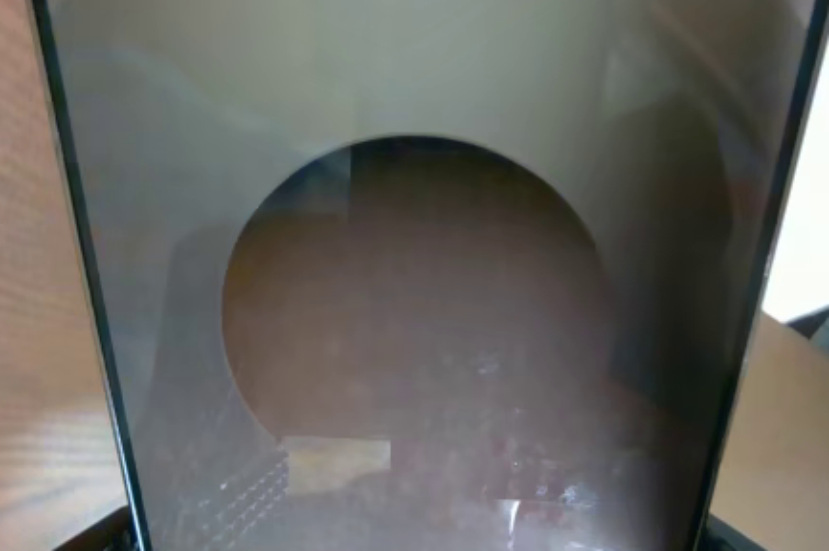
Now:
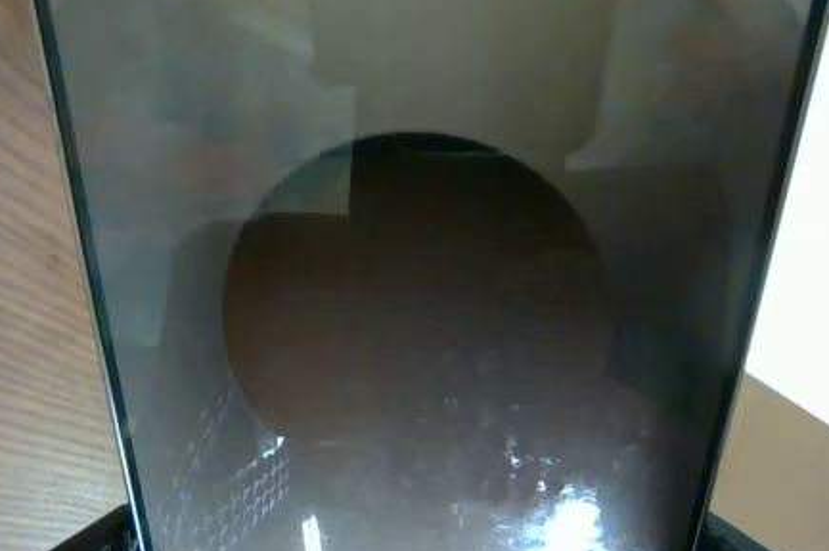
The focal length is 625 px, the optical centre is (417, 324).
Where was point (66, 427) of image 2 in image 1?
hidden
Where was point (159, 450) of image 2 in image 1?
moved
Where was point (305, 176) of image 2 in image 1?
moved
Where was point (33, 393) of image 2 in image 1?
hidden
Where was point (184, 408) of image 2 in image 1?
moved
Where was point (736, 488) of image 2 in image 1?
hidden
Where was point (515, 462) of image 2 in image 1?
moved
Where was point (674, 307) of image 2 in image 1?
moved
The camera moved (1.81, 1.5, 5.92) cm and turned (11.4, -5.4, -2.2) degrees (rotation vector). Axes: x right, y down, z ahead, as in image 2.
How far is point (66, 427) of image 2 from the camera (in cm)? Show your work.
Same point in image 1: hidden, so can't triangulate
Depth by eye ≈ 21.1 cm
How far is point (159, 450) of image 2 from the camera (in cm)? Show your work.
Same point in image 1: it moved, so can't triangulate
Depth by eye ≈ 8.3 cm
